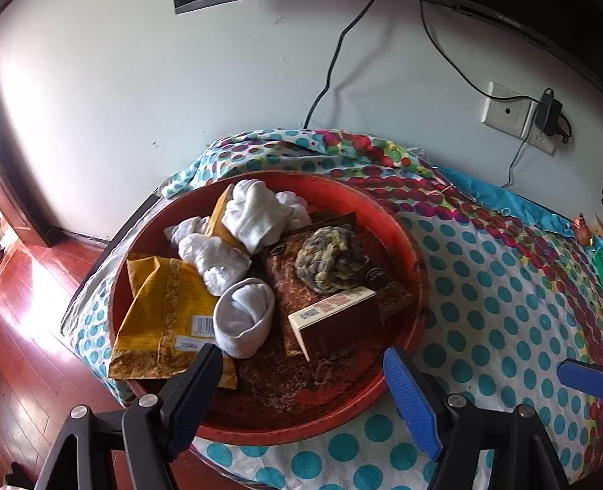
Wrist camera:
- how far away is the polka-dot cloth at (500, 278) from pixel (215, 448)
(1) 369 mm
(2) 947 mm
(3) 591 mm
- 1
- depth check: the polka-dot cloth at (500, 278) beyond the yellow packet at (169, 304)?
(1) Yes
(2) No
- 1
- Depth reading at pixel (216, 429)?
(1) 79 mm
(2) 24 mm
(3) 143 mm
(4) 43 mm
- 3
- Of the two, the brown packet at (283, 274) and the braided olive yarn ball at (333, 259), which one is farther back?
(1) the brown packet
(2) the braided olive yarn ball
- 1
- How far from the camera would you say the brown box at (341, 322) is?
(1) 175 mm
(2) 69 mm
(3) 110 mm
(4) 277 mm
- 1
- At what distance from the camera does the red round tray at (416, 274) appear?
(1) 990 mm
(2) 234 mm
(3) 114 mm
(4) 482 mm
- 2
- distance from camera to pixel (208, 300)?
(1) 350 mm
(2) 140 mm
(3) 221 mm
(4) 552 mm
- 3
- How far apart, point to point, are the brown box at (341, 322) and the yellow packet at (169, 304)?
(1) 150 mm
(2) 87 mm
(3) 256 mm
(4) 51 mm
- 1
